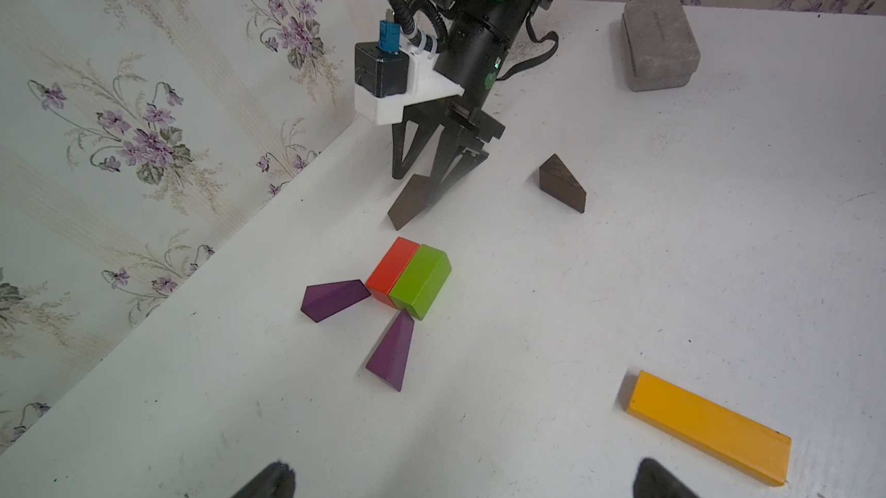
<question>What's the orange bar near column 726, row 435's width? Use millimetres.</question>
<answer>31 millimetres</answer>
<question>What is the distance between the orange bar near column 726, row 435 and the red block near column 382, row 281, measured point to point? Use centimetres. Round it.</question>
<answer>29 centimetres</answer>
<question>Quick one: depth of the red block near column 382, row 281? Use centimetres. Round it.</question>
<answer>33 centimetres</answer>
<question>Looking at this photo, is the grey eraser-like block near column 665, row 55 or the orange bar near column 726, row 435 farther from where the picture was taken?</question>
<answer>the grey eraser-like block</answer>
